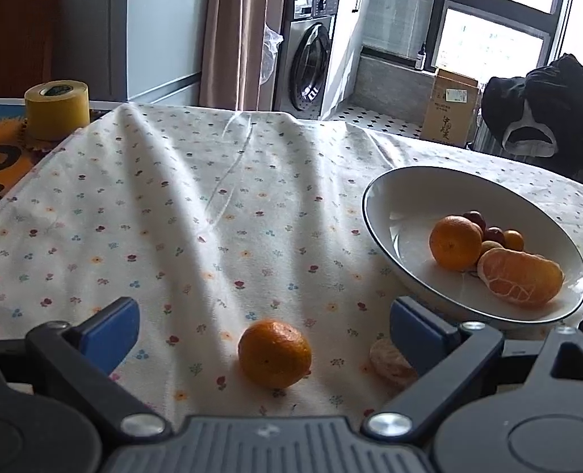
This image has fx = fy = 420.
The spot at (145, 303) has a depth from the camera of 26.0cm.
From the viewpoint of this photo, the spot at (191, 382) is 22.1cm away.
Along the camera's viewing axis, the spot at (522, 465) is 4.9cm out.
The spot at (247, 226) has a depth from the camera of 34.2cm.
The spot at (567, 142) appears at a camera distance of 104.0cm.
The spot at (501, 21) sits 225.9cm from the camera.
